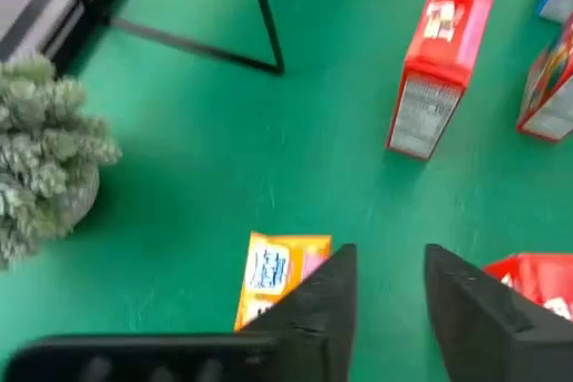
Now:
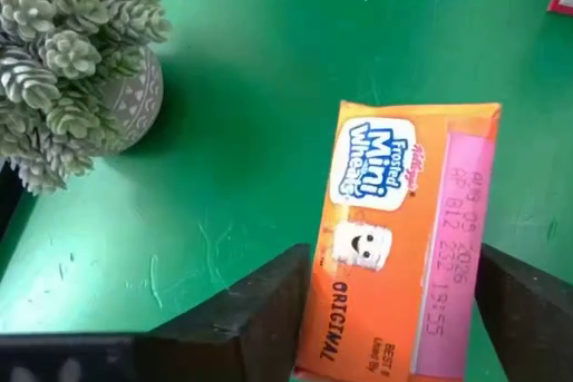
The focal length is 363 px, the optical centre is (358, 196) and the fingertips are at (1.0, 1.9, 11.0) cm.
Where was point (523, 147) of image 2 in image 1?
[372, 238]
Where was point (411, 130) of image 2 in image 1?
[287, 253]
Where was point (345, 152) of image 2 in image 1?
[253, 263]
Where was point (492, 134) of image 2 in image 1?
[325, 255]
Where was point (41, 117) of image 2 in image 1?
[13, 221]
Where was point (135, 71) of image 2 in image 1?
[89, 184]
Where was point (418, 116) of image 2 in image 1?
[291, 245]
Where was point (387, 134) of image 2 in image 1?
[275, 255]
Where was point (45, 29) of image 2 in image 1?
[33, 165]
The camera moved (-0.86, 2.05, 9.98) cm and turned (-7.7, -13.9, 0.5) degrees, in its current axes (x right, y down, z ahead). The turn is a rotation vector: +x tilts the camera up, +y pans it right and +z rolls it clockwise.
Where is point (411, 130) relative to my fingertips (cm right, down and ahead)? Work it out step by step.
Same point in image 1: (287, 253)
Lens distortion: small
Corrected for the turn = (287, 253) rotated by (7.7, 13.9, -0.5) degrees = (377, 203)
Parallax in y = 203 − 130 = 73 px
Pixels from centre = 203 − 196 = 7 px
Depth = (focal length × move down − pixels from centre × move ahead) ÷ parallax = (363 × 2.05 − 7 × 9.98) ÷ 73 = (744.15 − 69.86) ÷ 73 = 674.29 ÷ 73 = 9.2 cm
Right of the camera = (x − centre x) × depth ÷ focal length = (411 − 358) × 9.2 ÷ 363 = 1.3 cm
Down from the camera = (y − centre y) × depth ÷ focal length = (130 − 196) × 9.2 ÷ 363 = -1.7 cm
From the fingertips = (right, down, depth) − fingertips = (1.3, -1.7, 9.2) − (1.0, 1.9, 11.0) = (0.3, -3.6, -1.8) cm
Is that point where the fingertips would close? no
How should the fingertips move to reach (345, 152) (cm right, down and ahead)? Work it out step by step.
Same point in image 1: (253, 263)
Lens distortion: small
Corrected for the turn = (253, 263) rotated by (7.7, 13.9, -0.5) degrees = (345, 212)
Parallax in y = 212 − 152 = 60 px
Pixels from centre = 212 − 196 = 16 px
Depth = (focal length × move down − pixels from centre × move ahead) ÷ parallax = (363 × 2.05 − 16 × 9.98) ÷ 60 = (744.15 − 159.68) ÷ 60 = 584.47 ÷ 60 = 9.7 cm
Right of the camera = (x − centre x) × depth ÷ focal length = (345 − 358) × 9.7 ÷ 363 = -0.3 cm
Down from the camera = (y − centre y) × depth ÷ focal length = (152 − 196) × 9.7 ÷ 363 = -1.2 cm
From the fingertips = (right, down, depth) − fingertips = (-0.3, -1.2, 9.7) − (1.0, 1.9, 11.0) = (-1.3, -3.1, -1.3) cm
Is that point where the fingertips would close? no
